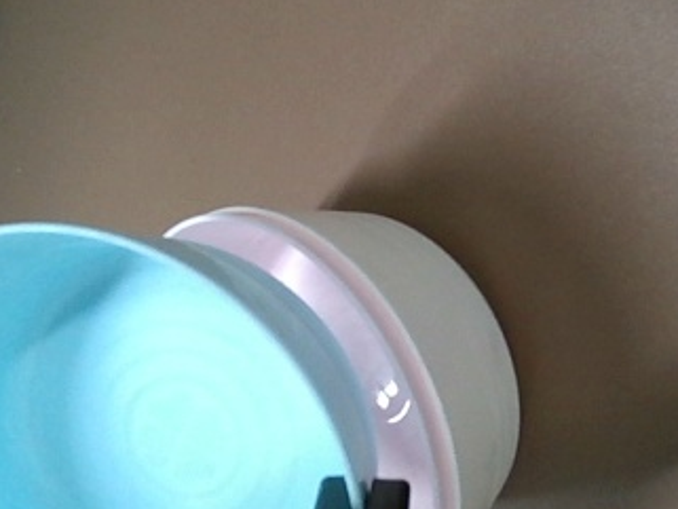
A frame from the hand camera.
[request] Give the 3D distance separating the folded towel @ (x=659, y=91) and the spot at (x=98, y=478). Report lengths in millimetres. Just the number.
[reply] No folded towel in this image
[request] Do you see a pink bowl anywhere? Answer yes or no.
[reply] Yes
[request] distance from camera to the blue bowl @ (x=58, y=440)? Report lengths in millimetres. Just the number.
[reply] 207
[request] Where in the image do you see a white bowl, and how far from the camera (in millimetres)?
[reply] (x=459, y=341), 193 millimetres
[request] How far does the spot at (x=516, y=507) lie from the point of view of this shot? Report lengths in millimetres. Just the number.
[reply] 230
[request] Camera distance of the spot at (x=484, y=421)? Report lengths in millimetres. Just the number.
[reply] 193
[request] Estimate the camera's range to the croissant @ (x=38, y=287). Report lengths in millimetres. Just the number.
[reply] Croissant not found
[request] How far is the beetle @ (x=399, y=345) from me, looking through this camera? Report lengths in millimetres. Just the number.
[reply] No beetle in this image
